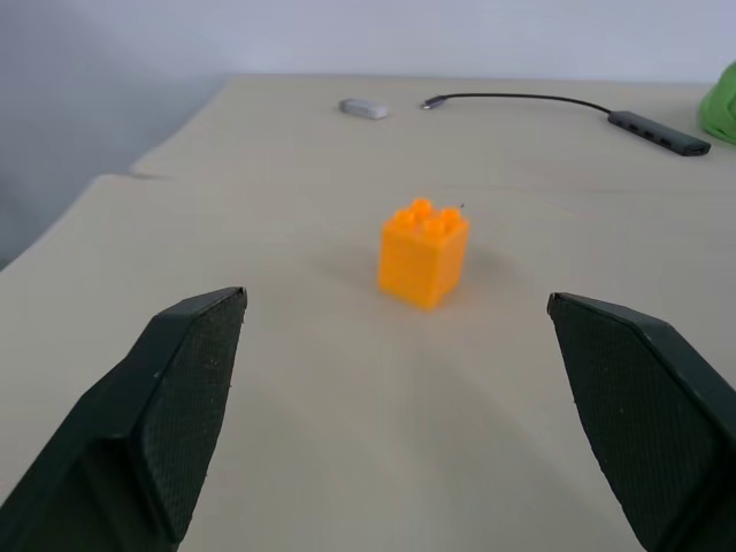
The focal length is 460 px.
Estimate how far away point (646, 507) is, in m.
0.068
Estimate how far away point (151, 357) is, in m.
0.065
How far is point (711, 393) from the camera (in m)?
0.061
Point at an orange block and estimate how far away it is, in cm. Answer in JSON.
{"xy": [426, 238], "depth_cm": 21.0}
